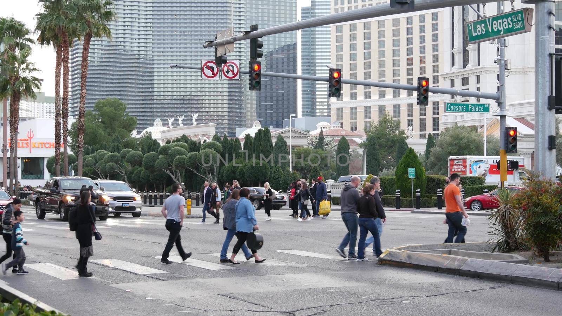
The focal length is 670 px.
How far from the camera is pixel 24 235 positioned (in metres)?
19.9

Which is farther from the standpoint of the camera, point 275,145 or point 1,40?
point 275,145

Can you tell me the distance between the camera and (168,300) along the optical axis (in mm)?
9328

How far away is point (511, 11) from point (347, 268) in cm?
702

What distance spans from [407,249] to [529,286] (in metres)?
3.48

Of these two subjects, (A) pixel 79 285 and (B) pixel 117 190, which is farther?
(B) pixel 117 190

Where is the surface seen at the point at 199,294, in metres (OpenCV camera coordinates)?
(-1.20, 2.01, 9.80)

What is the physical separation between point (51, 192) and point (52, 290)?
60.8 ft

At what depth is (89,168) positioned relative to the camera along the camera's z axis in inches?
2724

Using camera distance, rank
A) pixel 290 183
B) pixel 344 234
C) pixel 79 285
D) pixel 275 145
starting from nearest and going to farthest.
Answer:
pixel 79 285, pixel 344 234, pixel 290 183, pixel 275 145

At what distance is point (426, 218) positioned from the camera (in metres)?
28.4

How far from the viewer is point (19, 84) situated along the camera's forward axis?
155 ft

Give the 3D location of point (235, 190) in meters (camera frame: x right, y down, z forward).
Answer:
(-0.93, 0.67, 13.52)

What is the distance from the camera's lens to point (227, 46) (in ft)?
61.4

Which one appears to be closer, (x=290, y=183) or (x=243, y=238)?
(x=243, y=238)

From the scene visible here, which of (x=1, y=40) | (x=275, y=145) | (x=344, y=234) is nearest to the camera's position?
(x=344, y=234)

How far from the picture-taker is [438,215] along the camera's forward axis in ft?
104

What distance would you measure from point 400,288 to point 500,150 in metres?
13.1

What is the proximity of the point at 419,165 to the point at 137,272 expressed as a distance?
32872mm

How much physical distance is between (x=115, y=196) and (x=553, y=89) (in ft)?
67.8

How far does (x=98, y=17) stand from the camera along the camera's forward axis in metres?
41.3

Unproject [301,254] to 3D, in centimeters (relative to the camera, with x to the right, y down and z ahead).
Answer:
(47, 218, 1500)

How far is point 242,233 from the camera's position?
13.1m
